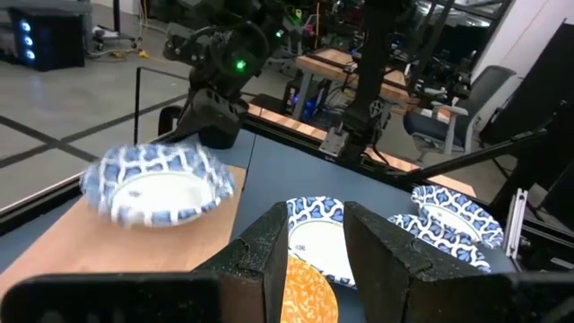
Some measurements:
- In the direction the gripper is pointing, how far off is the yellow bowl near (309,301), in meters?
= 0.178
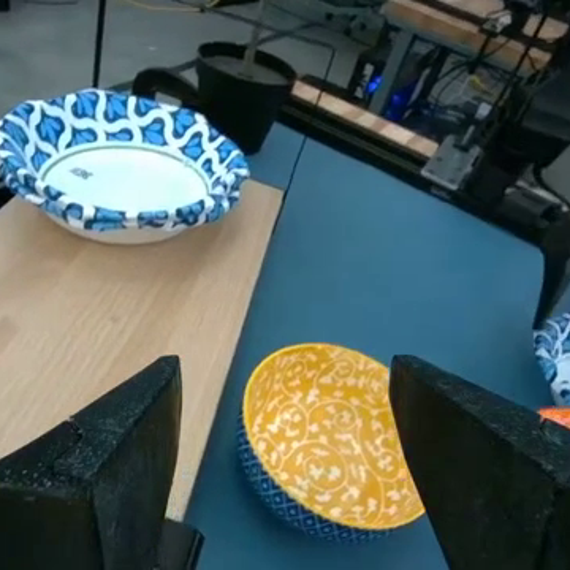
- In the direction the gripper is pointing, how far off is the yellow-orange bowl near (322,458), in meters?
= 0.175
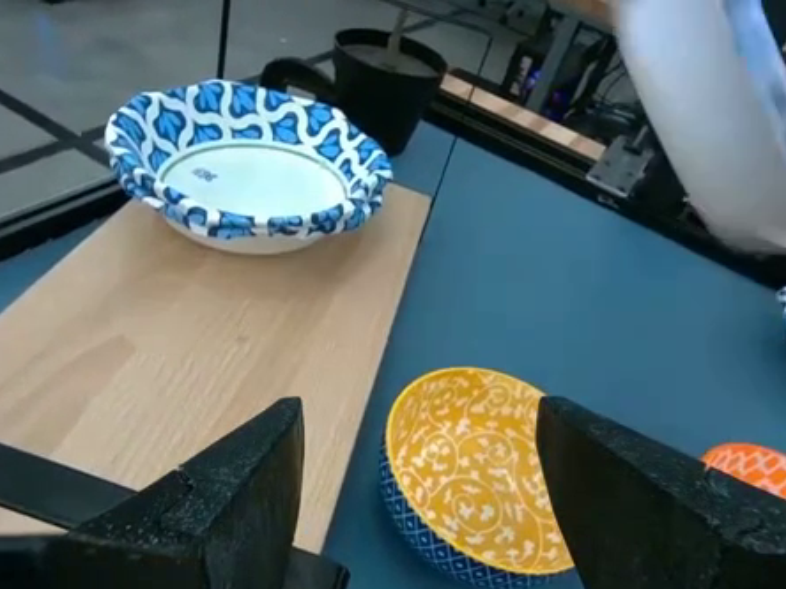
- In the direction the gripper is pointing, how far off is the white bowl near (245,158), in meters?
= 0.346
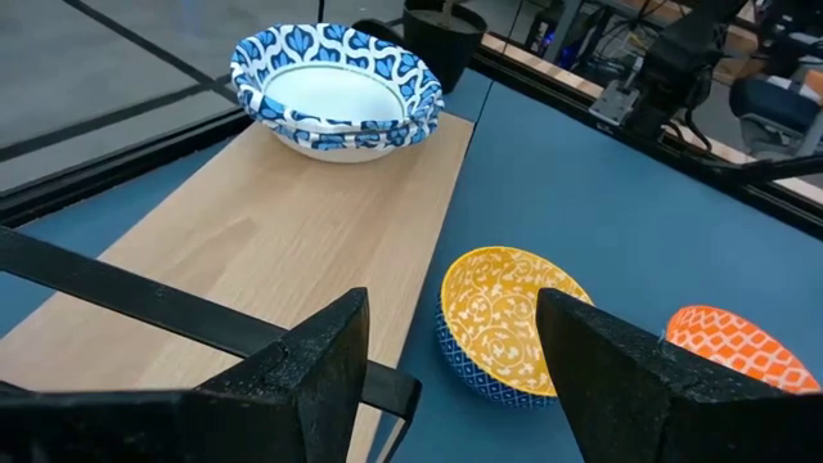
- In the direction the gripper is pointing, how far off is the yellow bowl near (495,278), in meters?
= 0.212
